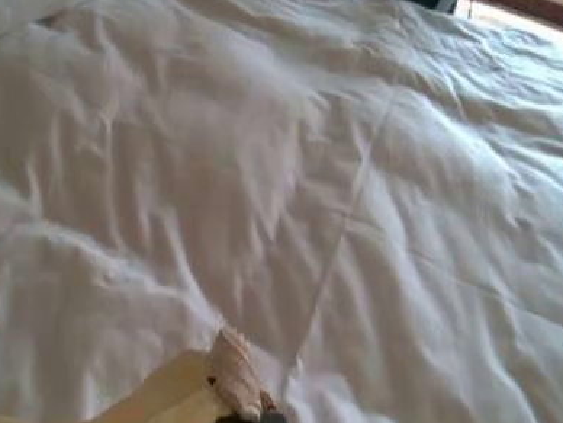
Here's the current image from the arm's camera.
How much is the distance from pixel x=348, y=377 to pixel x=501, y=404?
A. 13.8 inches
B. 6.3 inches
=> B. 6.3 inches
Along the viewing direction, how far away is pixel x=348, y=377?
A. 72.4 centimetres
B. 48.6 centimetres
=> B. 48.6 centimetres
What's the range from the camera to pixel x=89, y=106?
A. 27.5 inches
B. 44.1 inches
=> A. 27.5 inches
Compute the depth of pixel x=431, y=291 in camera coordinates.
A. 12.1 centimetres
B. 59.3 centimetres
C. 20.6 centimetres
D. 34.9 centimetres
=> B. 59.3 centimetres
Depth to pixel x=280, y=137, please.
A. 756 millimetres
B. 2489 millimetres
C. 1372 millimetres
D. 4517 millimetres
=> A. 756 millimetres
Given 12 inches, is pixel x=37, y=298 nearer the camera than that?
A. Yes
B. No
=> B. No
